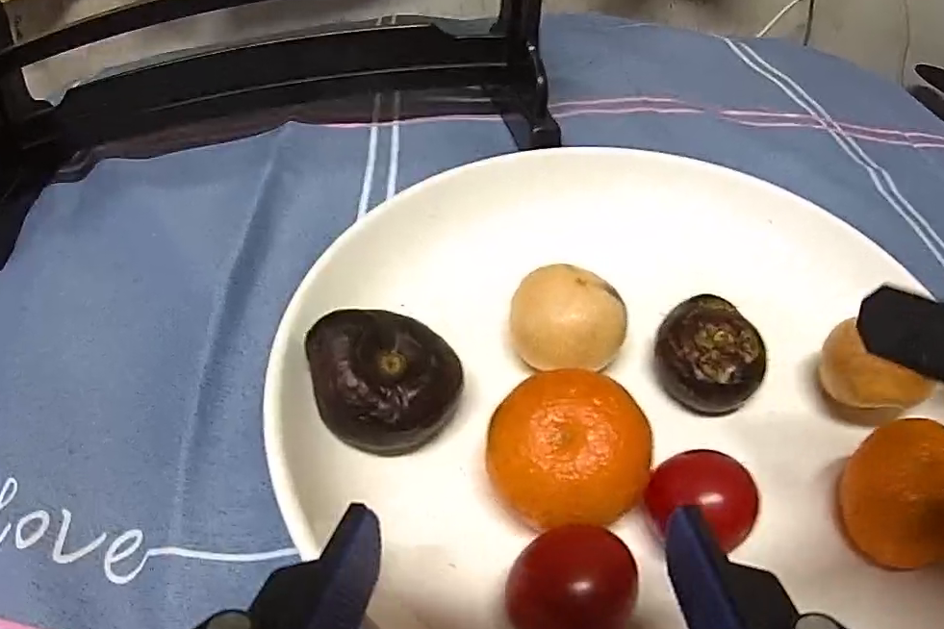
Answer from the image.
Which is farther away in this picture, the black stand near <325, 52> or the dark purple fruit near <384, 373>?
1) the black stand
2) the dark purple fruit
1) the black stand
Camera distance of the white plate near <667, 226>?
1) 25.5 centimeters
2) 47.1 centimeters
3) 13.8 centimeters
1) 25.5 centimeters
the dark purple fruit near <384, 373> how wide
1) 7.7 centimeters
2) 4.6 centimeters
2) 4.6 centimeters
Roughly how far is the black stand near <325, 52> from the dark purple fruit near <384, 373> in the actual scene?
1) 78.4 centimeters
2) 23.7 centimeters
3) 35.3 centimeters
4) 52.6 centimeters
2) 23.7 centimeters
